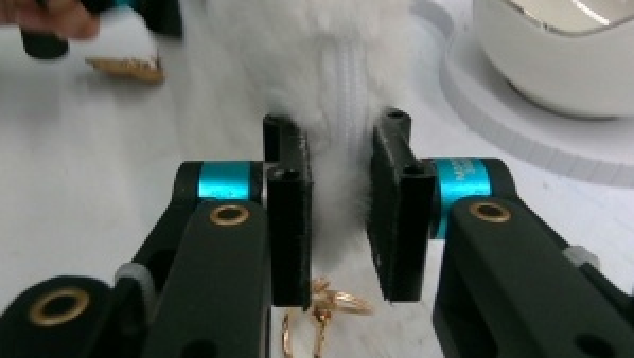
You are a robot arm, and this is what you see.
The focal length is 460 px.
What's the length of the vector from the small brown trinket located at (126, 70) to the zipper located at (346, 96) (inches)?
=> 9.3 inches.
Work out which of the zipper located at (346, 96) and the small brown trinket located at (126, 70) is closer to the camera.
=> The zipper.
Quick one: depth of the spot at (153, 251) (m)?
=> 0.076 metres.
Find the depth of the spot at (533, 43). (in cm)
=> 21.9 centimetres.
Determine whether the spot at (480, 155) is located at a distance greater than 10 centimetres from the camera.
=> Yes.
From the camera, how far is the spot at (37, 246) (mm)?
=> 207 millimetres.
